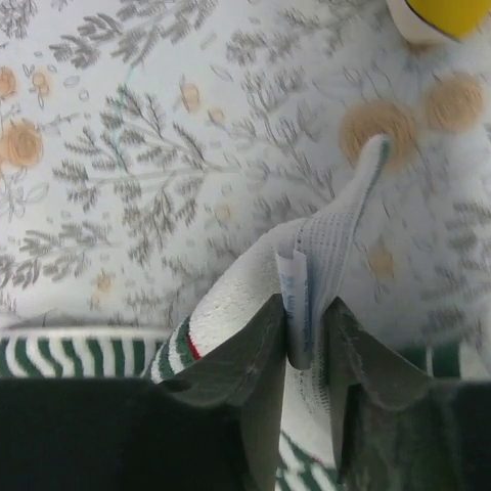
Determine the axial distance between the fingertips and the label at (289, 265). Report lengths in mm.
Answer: 8 millimeters.
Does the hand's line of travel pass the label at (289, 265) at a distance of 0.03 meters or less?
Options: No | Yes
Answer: Yes
